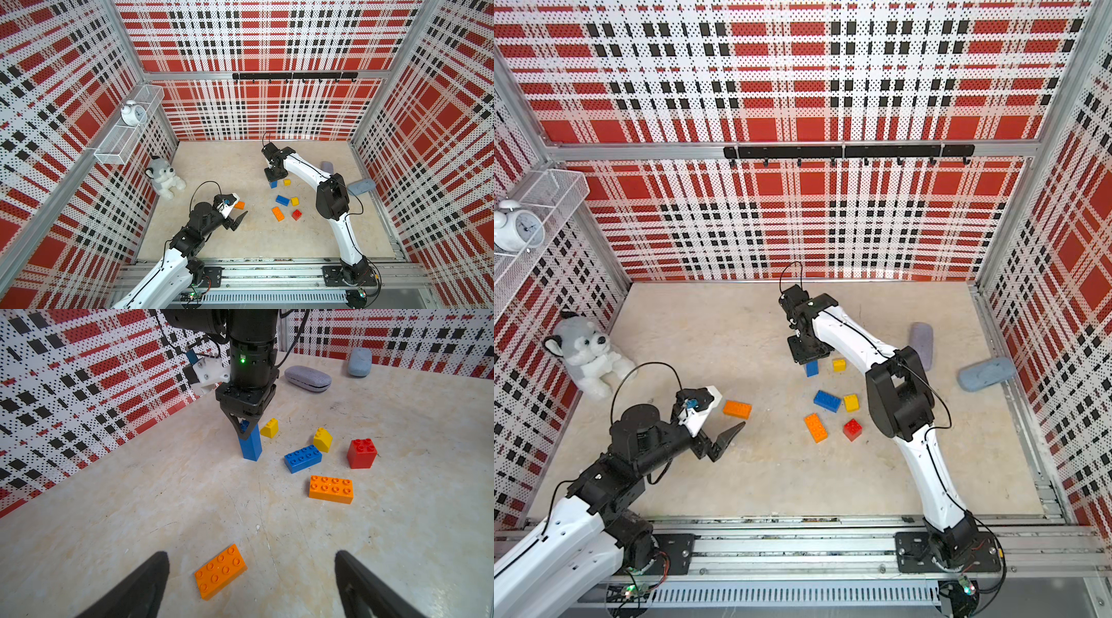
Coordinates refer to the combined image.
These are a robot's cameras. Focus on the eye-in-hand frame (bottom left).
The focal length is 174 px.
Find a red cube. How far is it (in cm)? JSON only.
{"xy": [361, 453], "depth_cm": 29.1}
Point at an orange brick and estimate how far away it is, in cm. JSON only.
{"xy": [219, 570], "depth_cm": 22.6}
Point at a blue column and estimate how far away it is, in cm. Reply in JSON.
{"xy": [252, 448], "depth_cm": 34.3}
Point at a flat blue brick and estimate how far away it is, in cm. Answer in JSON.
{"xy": [302, 457], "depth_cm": 32.2}
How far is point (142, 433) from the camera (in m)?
0.52
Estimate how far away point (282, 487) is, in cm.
31.5
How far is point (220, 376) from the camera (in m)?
0.26
